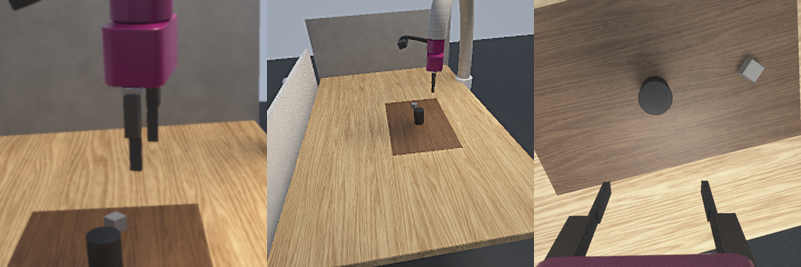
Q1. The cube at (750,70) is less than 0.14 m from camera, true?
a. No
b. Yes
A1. a

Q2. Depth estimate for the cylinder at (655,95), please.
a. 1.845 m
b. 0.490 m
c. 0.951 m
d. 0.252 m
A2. d

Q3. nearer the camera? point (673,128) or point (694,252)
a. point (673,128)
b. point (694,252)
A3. a

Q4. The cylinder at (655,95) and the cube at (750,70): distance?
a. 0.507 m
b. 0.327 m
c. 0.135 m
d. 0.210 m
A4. c

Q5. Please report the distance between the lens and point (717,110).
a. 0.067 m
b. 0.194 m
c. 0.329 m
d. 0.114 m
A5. c

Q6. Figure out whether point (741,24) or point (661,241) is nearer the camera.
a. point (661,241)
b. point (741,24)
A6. b

